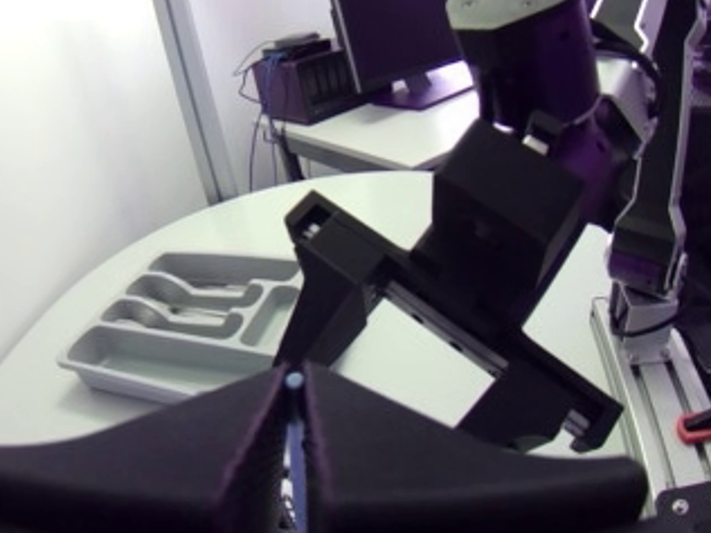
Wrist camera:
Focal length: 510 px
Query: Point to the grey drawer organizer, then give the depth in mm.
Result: (178, 318), 691 millimeters
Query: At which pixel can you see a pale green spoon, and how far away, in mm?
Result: I don't see a pale green spoon.
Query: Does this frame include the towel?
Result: No
